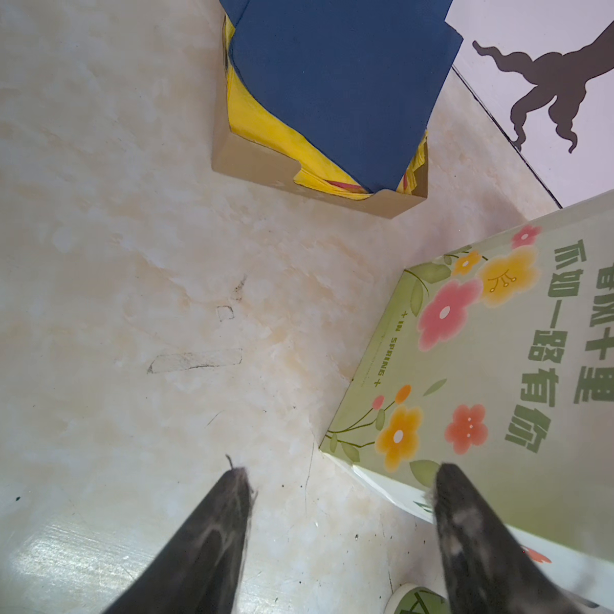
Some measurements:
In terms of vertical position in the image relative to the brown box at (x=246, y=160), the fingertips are further down.
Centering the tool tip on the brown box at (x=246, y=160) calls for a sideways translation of 2.9 inches left.
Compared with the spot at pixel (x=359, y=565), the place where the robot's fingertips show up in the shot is higher.
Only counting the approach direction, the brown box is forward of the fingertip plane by 9.4 inches.
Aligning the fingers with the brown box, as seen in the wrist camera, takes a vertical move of 2.0 inches up.
